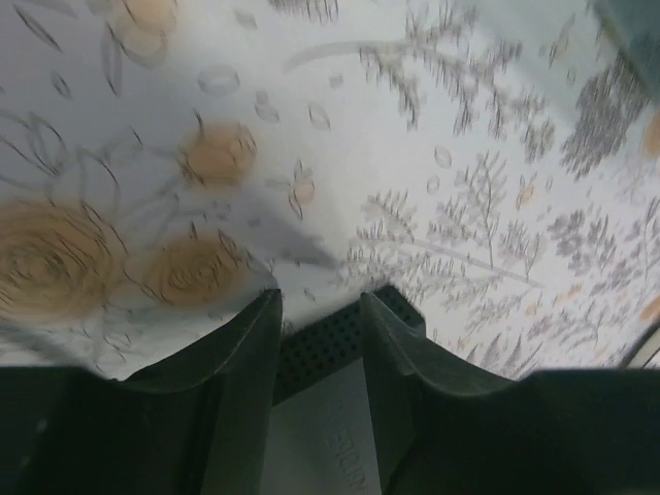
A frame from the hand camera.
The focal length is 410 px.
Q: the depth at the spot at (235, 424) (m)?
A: 0.080 m
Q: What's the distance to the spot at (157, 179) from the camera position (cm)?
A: 10.7 cm
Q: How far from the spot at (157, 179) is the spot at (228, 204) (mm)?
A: 21 mm
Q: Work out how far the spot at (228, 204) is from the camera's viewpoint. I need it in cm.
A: 12.0 cm
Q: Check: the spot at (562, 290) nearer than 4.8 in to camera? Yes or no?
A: No
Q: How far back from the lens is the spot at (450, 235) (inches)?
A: 7.0 in
